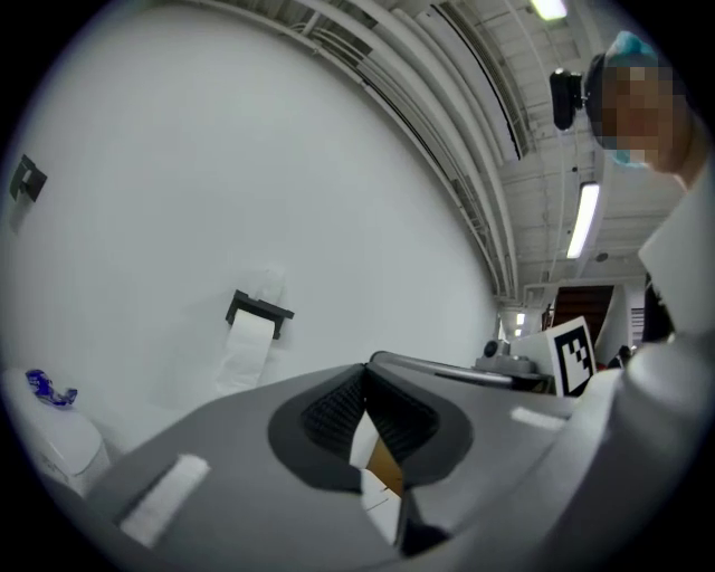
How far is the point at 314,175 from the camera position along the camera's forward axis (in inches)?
22.81

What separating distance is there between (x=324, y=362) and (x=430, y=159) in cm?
150.3

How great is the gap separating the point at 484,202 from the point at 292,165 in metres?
1.61

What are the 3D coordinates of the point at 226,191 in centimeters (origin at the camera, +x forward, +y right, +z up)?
(39.2, -40.0, 28.1)

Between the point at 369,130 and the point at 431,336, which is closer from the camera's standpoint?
the point at 369,130

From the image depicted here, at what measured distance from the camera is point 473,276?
1.82 m

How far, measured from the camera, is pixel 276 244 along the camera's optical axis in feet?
1.65

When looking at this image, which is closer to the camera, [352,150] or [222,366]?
[222,366]

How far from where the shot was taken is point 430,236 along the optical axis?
1.14 meters

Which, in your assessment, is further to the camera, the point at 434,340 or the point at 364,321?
the point at 434,340

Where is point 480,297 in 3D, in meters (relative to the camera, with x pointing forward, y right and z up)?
(2.092, 1.735, -0.189)

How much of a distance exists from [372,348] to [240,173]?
85.4 cm

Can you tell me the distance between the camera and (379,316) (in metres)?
0.78

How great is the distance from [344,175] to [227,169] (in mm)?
466

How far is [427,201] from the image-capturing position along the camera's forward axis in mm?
1145

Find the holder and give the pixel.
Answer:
(259, 310)

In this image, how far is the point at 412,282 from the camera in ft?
3.19

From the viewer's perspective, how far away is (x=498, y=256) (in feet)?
6.05
